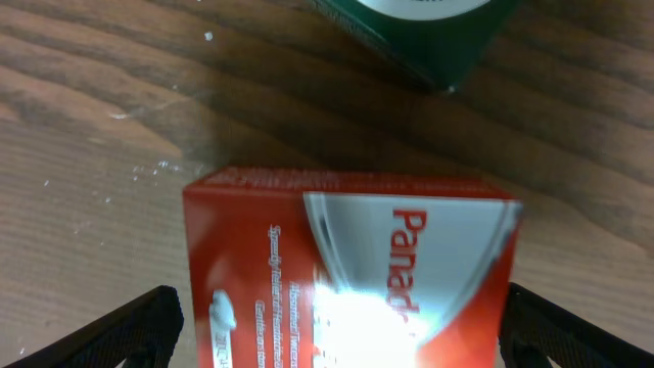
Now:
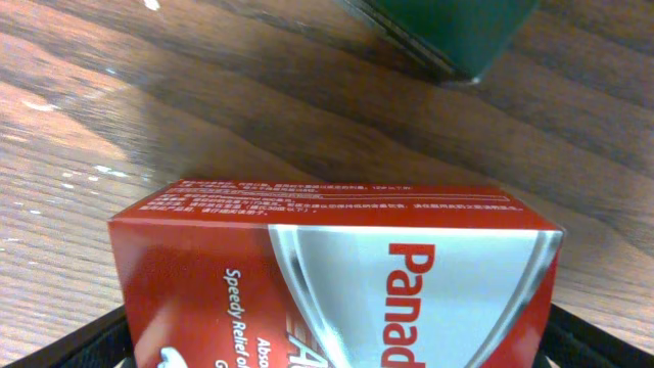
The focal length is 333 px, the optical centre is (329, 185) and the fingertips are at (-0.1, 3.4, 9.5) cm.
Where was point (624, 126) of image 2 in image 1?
[578, 125]
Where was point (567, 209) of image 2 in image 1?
[538, 192]
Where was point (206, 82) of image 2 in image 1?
[248, 95]
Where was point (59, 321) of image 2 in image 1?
[119, 294]
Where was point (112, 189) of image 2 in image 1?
[171, 181]
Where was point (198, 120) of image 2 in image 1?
[241, 124]
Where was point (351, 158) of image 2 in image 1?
[362, 154]
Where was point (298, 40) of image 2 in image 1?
[320, 63]
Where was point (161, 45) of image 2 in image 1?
[214, 67]
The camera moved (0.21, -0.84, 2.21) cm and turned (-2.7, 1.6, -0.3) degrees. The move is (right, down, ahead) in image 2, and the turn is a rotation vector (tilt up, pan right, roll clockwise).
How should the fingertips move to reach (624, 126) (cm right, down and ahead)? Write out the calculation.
Match in image 1: (578, 125)
Lens distortion: small
Without the rotation = (578, 125) rotated by (2.7, -1.6, 0.3) degrees = (566, 111)
Disparity in x = 566 - 624 = -58 px
Pixels from centre = 566 - 329 = 237 px
Depth = (focal length * move right - pixels from centre * move ahead) / disparity = (333 * 0.21 - 237 * 2.21) / (-58) = (69.93 - 523.77) / (-58) = -453.84 / (-58) = 7.8 cm
Right of the camera = (x - centre x) * depth / focal length = (624 - 329) * 7.8 / 333 = 6.9 cm
Down from the camera = (y - centre y) * depth / focal length = (126 - 185) * 7.8 / 333 = -1.4 cm
Offset = (right, down, depth) - fingertips = (6.9, -1.4, 7.8) - (-0.1, 3.4, 9.5) = (7.0, -4.8, -1.7) cm
Would closing now pinch that exact spot? no
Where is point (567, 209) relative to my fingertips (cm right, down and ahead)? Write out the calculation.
Match in image 1: (538, 192)
Lens distortion: small
Without the rotation = (538, 192) rotated by (2.7, -1.6, 0.3) degrees = (525, 177)
Disparity in x = 525 - 567 = -42 px
Pixels from centre = 525 - 329 = 196 px
Depth = (focal length * move right - pixels from centre * move ahead) / disparity = (333 * 0.21 - 196 * 2.21) / (-42) = (69.93 - 433.16) / (-42) = -363.23 / (-42) = 8.6 cm
Right of the camera = (x - centre x) * depth / focal length = (567 - 329) * 8.6 / 333 = 6.1 cm
Down from the camera = (y - centre y) * depth / focal length = (209 - 185) * 8.6 / 333 = 0.6 cm
Offset = (right, down, depth) - fingertips = (6.1, 0.6, 8.6) - (-0.1, 3.4, 9.5) = (6.2, -2.8, -0.9) cm
Would closing now pinch that exact spot? no
